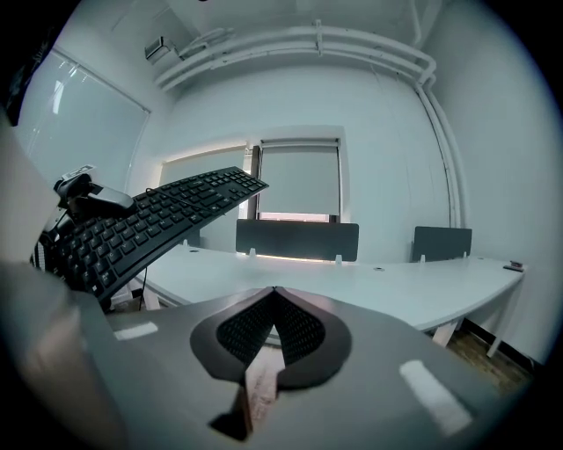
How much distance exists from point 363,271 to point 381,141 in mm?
986

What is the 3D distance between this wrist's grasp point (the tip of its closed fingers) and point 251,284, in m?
0.374

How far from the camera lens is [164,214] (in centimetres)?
16.7

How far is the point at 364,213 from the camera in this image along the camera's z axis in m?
0.757

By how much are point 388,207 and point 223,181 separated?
1.015 meters

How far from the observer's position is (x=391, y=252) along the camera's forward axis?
76.8cm

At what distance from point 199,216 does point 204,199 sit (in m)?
0.043

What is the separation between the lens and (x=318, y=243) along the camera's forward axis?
0.645m

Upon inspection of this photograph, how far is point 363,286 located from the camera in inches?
16.38

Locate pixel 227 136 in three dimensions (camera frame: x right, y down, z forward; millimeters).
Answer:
(-412, -666, 890)

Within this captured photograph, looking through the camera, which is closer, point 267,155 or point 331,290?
point 331,290

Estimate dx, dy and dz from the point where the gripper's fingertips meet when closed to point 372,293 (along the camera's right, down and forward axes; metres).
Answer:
(0.317, 0.187, 0.256)

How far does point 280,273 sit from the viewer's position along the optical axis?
0.559 metres

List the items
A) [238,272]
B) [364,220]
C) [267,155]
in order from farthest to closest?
[267,155], [364,220], [238,272]

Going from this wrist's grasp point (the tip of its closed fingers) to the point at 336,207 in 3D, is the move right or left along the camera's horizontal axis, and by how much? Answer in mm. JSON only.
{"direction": "right", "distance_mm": 337}

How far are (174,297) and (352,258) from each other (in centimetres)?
83.6

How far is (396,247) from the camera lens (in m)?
0.774

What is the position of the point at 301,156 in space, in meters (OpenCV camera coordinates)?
(0.160, -0.498, 0.947)

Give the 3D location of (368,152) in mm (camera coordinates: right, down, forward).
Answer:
(628, -499, 785)

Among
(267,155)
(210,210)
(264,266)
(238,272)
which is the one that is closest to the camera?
(210,210)

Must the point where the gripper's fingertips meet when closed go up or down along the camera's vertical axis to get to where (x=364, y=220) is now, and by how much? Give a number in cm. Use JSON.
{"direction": "up", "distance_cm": 6.5}

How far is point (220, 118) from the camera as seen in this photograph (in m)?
0.842

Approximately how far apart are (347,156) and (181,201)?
92.4 centimetres

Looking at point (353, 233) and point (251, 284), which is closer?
point (251, 284)

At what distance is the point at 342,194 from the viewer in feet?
2.447

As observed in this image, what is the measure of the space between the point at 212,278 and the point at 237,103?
116.3cm
